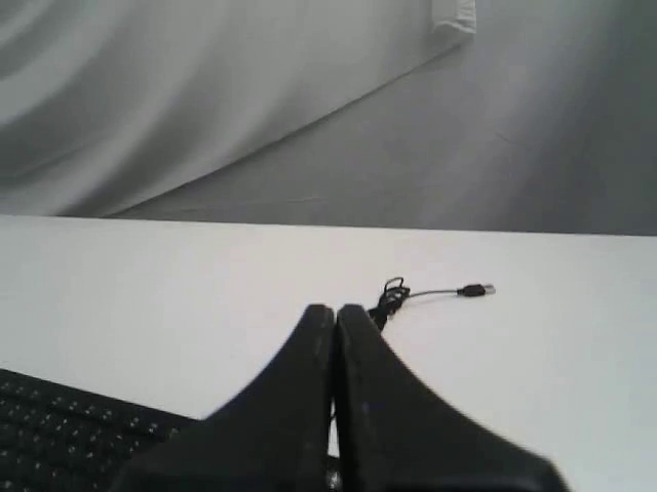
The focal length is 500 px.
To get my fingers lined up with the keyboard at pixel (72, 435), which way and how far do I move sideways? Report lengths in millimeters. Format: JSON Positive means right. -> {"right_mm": -199}
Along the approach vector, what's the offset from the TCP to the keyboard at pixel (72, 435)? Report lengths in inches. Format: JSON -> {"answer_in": 8.6}
